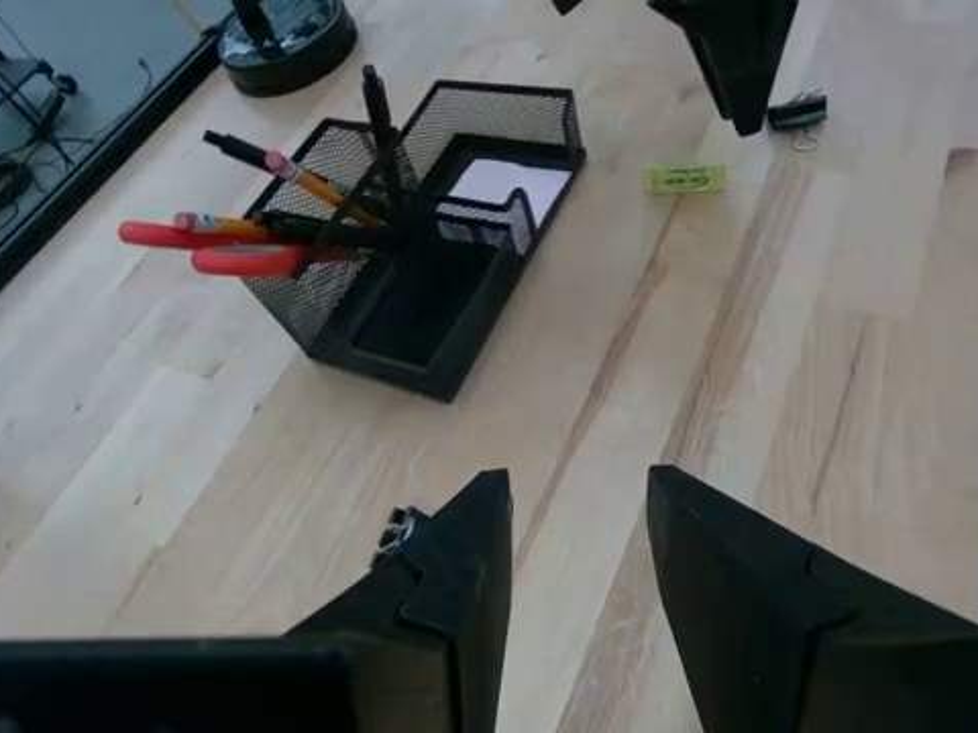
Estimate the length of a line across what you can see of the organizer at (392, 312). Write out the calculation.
True span ≈ 14.2 cm
Edges: (299, 146), (522, 270)
Apparent span = √((522 − 299)² + (270 − 146)²) = 255 px
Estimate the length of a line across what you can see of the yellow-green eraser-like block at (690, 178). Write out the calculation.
True span ≈ 4.8 cm
Edges: (646, 181), (724, 177)
Apparent span = √((724 − 646)² + (181 − 177)²) = 78 px
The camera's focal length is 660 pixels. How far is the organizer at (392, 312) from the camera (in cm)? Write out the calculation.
Distance = focal length × true span / apparent span = 660 × 14.2 / 255 = 36.8 cm
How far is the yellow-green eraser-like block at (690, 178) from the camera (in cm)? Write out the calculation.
Distance = focal length × true span / apparent span = 660 × 4.8 / 78 = 40.6 cm
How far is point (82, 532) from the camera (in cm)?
38.0
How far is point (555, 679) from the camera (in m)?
0.281
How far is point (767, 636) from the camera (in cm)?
6.6
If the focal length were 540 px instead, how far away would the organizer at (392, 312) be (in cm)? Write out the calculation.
Distance = focal length × true span / apparent span = 540 × 14.2 / 255 = 30.1 cm
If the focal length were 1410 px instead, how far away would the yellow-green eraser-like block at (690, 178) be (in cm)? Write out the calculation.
Distance = focal length × true span / apparent span = 1410 × 4.8 / 78 = 86.8 cm
